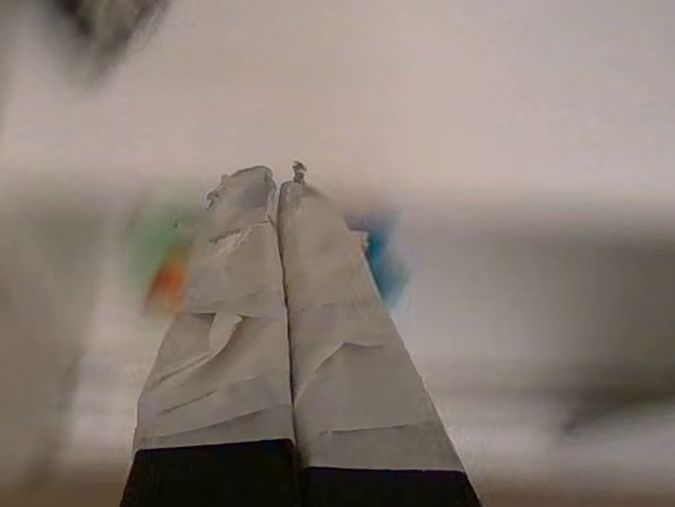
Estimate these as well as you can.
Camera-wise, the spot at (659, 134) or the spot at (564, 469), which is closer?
the spot at (659, 134)

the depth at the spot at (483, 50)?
518 mm

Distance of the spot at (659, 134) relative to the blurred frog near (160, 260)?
526 mm

